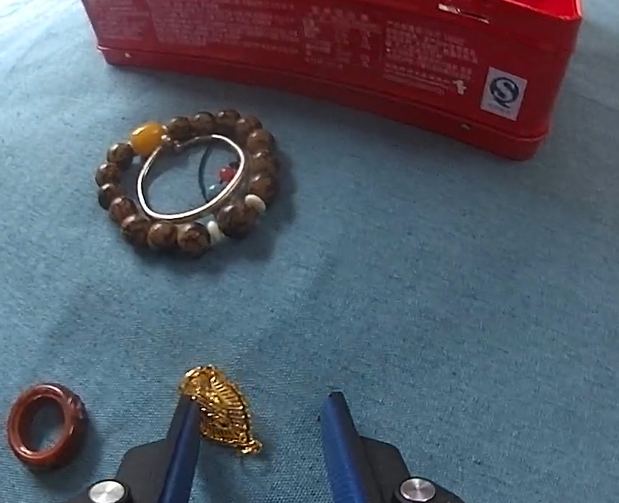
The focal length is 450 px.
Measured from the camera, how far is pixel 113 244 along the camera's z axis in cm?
15.9

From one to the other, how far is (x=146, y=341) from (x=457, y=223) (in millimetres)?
115

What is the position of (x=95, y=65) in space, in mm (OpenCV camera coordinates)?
(-126, -116, 236)

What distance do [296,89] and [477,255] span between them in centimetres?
11.1

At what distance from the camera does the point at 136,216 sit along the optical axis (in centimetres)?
15.6

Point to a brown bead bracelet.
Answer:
(186, 183)

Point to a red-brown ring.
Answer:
(47, 426)

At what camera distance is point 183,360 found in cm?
13.3

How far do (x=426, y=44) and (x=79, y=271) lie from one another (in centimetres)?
15.5

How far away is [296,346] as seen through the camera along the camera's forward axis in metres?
0.135

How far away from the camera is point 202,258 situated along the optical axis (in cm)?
15.4

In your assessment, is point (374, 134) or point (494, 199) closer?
point (494, 199)

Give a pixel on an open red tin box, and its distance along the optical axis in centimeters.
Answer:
(333, 34), 16.8 centimeters

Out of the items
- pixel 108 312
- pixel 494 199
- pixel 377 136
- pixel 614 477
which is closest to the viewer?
pixel 614 477

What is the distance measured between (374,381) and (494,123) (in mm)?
112

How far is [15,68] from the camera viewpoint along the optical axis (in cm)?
25.1

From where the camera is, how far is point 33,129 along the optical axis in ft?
0.675

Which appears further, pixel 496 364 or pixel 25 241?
pixel 25 241

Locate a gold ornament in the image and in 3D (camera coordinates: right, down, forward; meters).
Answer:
(224, 412), at (-0.024, 0.046, 0.121)

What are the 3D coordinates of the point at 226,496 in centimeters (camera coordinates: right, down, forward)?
(-2.2, 6.8, 11.0)

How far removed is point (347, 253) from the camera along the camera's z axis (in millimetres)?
152
